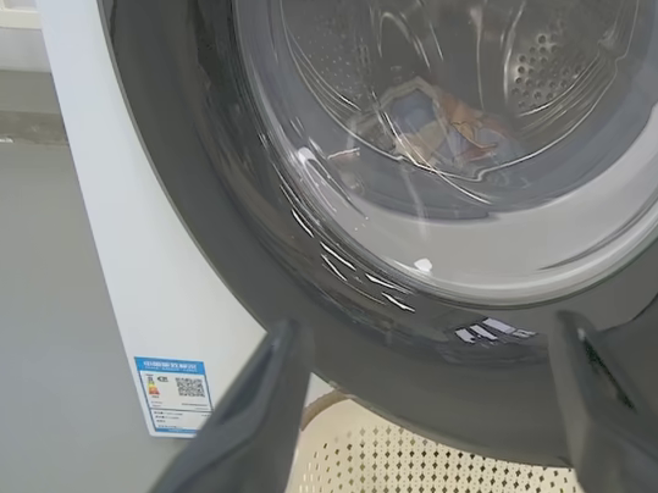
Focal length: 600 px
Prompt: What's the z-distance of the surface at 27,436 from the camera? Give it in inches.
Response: 26.6 in.

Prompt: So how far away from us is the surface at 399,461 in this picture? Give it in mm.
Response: Approximately 572 mm.

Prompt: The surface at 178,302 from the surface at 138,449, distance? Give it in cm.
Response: approx 20.8 cm

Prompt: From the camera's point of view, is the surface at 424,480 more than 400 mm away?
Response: yes

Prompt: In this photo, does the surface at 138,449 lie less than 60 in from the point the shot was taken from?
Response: yes

